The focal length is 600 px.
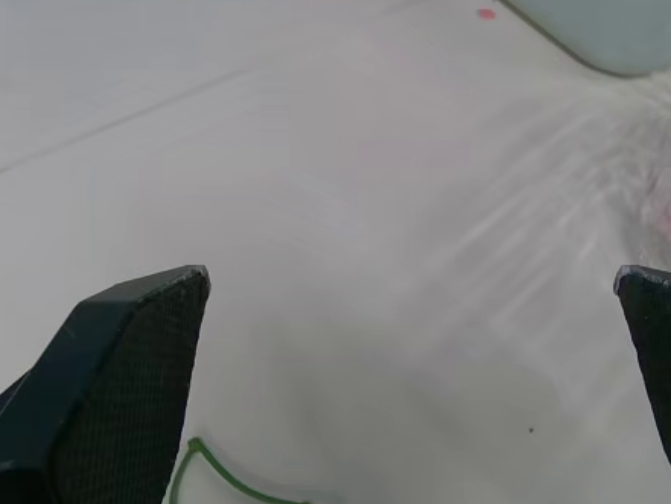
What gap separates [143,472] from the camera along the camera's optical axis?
0.245ft

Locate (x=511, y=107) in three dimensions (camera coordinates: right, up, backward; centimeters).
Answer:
(9.1, 7.4, -30.3)

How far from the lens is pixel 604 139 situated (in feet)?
0.972

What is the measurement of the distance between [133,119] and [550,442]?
8.29 inches

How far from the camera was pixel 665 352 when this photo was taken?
3.40 inches

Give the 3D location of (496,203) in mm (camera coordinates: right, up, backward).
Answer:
(71, 21, -262)

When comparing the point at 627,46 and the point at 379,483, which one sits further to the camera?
the point at 627,46

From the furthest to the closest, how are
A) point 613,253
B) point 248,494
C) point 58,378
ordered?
point 613,253 → point 248,494 → point 58,378

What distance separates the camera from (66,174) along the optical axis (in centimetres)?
24.1

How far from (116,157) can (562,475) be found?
0.205 meters

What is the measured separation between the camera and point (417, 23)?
0.339m

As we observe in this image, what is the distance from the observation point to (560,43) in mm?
348

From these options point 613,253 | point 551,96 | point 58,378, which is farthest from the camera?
point 551,96

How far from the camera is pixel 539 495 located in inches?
7.23

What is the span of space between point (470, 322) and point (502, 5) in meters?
0.233

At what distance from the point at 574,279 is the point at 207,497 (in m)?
0.161

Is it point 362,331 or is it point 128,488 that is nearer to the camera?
point 128,488

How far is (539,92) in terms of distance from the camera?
12.37 inches

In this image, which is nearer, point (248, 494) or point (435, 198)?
point (248, 494)

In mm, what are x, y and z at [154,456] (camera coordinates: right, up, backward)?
(-23, -26, -78)

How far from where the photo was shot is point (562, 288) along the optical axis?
0.237m

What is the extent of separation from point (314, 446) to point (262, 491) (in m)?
0.020

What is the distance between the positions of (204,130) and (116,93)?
4.6 centimetres
